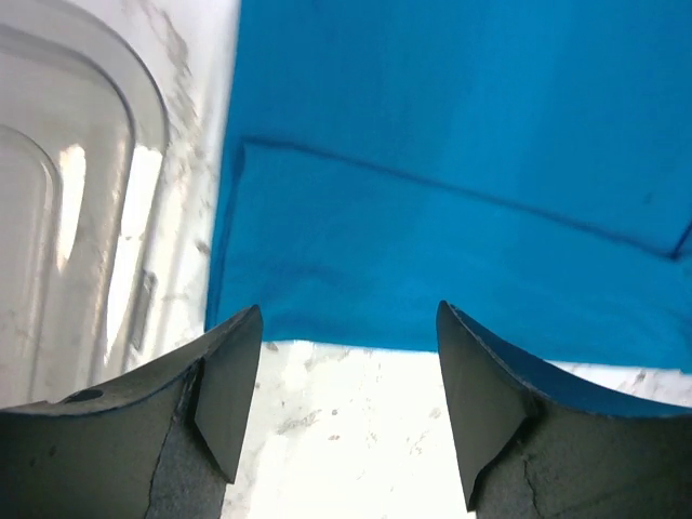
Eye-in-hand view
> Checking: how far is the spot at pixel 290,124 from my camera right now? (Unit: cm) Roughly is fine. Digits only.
26
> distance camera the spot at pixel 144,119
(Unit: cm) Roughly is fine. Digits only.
24
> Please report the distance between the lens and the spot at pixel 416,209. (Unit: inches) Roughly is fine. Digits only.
12
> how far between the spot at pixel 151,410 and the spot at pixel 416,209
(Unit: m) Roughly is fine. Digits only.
0.26
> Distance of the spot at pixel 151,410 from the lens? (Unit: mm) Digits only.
68
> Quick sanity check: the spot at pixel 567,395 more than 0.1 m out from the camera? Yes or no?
no
